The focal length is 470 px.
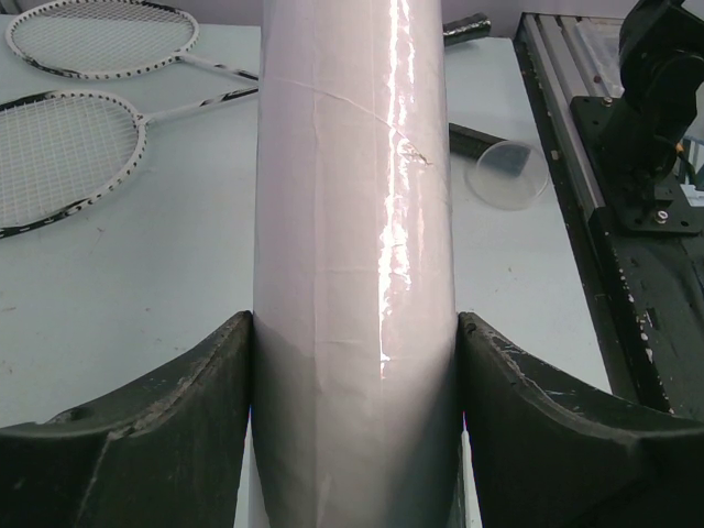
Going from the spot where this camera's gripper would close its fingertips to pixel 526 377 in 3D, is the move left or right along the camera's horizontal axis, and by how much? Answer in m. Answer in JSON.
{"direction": "right", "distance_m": 0.031}

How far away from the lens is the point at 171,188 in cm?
42.9

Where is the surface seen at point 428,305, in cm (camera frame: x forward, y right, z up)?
(12.1, 2.0, -1.1)

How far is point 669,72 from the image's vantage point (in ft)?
1.130

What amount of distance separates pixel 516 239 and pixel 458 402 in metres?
0.298

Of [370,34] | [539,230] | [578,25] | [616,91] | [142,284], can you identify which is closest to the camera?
[370,34]

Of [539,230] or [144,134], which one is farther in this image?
[144,134]

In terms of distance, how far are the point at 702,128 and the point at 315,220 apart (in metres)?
0.547

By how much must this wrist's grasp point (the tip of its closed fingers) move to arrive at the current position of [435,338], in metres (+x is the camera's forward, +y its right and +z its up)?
(-0.029, 0.019, -0.001)

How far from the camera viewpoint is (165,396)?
0.083m

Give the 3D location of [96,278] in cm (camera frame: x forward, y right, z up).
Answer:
(36.8, -19.7, -1.1)

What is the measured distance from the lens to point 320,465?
10.9cm

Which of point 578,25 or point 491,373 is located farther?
point 578,25

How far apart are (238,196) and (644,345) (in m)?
0.346

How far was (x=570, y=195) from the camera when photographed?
435mm

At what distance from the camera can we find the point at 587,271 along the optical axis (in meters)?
0.379

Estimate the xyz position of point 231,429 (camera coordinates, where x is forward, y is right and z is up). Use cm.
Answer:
(11.2, -2.9, -3.9)

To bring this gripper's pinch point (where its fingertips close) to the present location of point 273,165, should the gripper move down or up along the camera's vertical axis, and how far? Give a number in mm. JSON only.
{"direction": "up", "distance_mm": 46}

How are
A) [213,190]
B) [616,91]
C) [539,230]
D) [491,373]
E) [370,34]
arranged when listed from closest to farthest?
[491,373] → [370,34] → [539,230] → [213,190] → [616,91]

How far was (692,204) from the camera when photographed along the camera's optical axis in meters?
0.413

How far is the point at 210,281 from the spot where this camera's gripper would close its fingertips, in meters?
0.244

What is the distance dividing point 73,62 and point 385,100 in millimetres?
577

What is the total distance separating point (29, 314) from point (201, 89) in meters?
0.300

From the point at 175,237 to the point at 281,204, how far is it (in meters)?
0.292

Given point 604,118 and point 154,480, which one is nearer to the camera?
point 154,480

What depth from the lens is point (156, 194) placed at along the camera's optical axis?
0.425m

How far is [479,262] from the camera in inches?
14.92
